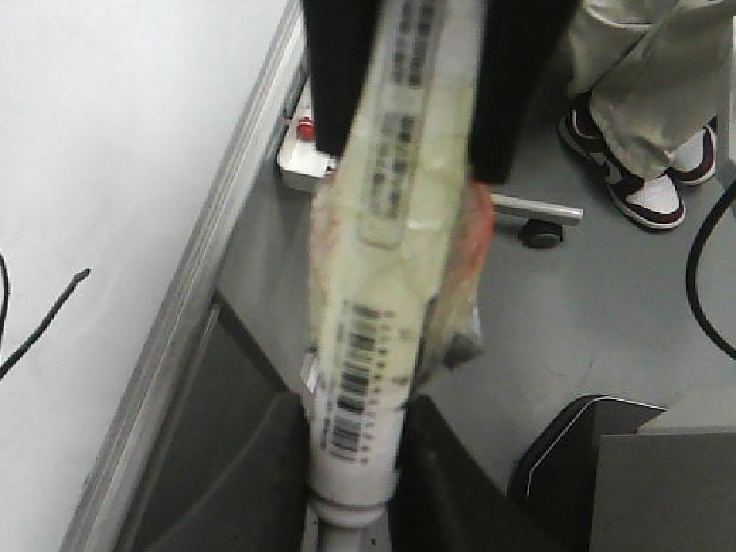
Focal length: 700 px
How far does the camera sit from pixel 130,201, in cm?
Around 28.6 cm.
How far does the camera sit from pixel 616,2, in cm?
Around 100.0 cm.
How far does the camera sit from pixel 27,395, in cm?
Around 25.3 cm.
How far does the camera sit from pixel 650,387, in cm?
Around 111.3 cm.
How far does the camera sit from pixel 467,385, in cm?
Around 113.5 cm.
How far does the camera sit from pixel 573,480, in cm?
Around 93.5 cm.
